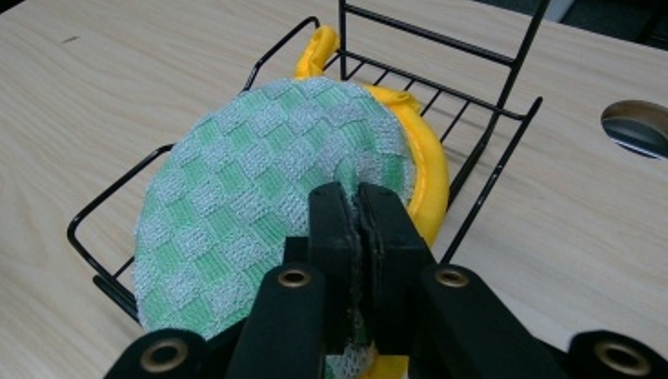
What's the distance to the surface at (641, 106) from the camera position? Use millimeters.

271

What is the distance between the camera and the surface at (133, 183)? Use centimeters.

25.3

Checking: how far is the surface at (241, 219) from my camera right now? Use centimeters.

11.8

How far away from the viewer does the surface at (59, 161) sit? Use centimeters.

26.7

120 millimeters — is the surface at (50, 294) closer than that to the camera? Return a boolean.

false

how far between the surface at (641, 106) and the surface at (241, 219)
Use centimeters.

28.4

